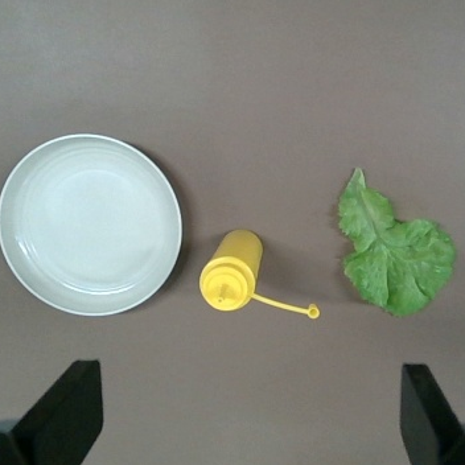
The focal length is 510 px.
Centering the tool tip on the leaf calls for a sideways translation of thirteen centimetres to the right.
The TCP must translate sideways to align with the yellow squeeze bottle, by four centimetres to the left.
The along-axis distance from the fingertips to the leaf works out to thirty-nine centimetres.
